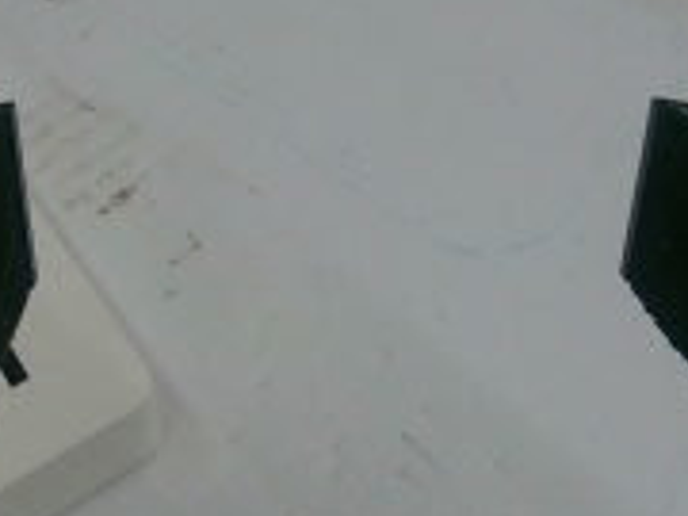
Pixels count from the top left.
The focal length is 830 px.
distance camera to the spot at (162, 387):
24.1 cm
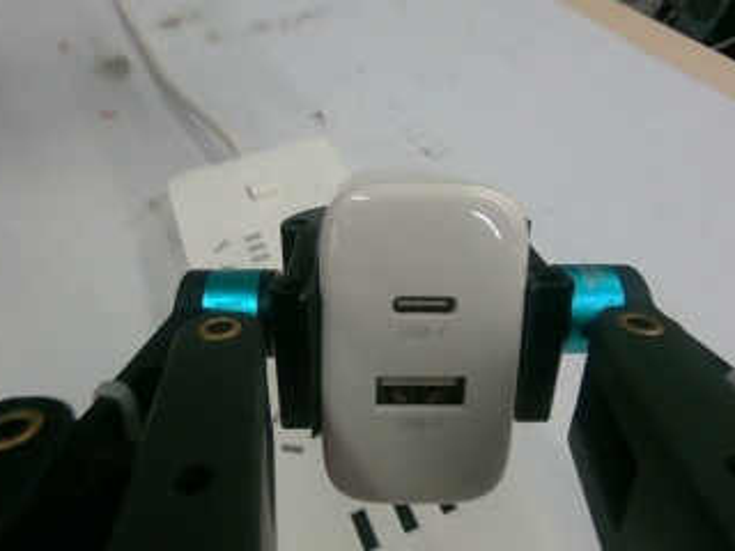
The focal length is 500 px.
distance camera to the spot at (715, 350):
23.1 cm
